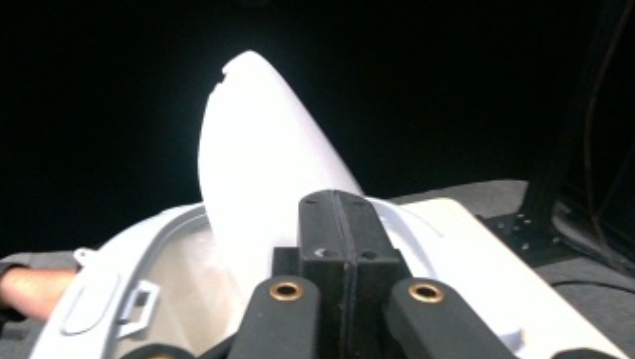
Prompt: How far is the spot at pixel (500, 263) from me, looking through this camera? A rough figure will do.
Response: 0.57 metres

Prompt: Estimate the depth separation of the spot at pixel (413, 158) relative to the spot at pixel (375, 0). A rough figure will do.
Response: 0.30 metres

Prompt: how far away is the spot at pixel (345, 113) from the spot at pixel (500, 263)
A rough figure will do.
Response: 0.80 metres

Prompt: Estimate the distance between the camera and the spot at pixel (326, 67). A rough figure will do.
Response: 1.19 metres

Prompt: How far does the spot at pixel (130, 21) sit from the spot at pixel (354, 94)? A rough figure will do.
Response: 0.64 metres

